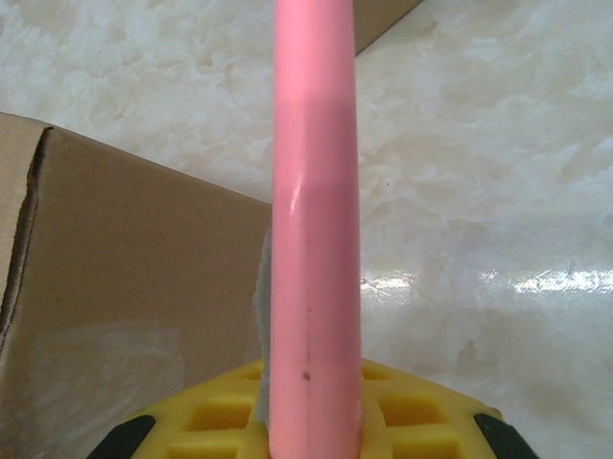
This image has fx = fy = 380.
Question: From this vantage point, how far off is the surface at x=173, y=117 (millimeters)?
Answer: 279 mm

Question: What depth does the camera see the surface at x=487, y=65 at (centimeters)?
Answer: 20.8 cm

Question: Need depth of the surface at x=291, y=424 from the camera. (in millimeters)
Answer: 52 mm

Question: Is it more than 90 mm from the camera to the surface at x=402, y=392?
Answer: no

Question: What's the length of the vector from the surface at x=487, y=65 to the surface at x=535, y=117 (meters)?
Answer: 0.040 m

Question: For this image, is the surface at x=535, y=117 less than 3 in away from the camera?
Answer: no

